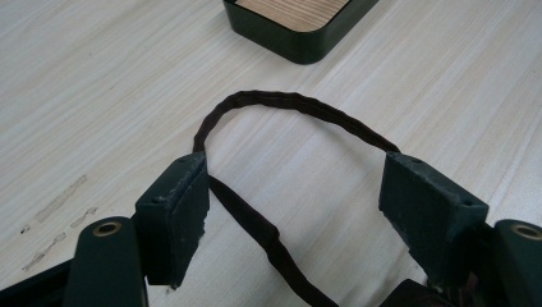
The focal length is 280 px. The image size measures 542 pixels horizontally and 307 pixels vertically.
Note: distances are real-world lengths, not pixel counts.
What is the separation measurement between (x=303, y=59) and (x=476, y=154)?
130 millimetres

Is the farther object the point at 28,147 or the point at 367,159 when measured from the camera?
the point at 28,147

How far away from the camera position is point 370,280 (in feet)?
0.468

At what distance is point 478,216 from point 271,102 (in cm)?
14.8

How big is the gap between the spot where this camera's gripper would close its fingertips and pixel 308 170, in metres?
0.063

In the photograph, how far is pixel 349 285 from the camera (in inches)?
5.62

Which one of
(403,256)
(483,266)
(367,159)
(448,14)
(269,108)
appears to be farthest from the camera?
(448,14)

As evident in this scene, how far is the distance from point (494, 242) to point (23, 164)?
0.270 metres

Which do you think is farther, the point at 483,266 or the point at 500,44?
the point at 500,44

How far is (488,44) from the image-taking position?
20.4cm

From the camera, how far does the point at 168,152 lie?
191 millimetres

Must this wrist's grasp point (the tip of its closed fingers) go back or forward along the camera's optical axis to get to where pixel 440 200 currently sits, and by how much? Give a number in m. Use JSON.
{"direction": "back", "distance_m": 0.038}

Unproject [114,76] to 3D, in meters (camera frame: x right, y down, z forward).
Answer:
(-0.131, -0.065, 0.232)

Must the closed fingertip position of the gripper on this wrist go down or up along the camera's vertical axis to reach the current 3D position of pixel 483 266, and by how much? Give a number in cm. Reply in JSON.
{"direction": "down", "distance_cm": 2.1}

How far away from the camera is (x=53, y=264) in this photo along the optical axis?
0.165 m

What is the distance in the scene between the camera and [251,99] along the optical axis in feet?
0.660

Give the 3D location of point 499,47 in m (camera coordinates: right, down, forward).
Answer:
(0.168, -0.077, 0.201)

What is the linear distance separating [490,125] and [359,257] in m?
0.120

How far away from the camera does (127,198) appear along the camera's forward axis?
0.179 meters

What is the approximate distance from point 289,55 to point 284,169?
92mm

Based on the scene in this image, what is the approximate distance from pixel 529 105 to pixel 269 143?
0.170 metres

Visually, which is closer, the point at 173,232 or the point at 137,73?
the point at 173,232

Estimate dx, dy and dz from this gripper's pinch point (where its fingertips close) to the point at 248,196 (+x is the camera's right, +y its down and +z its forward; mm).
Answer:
(-24, 20, 58)

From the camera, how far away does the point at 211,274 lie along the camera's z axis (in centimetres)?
15.3

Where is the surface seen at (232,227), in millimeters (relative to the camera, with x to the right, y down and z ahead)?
(-22, 44, 163)

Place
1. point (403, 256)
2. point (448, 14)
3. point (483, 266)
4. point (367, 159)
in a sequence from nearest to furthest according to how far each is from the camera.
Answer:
point (483, 266) < point (403, 256) < point (367, 159) < point (448, 14)

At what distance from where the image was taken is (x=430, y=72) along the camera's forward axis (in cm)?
19.8
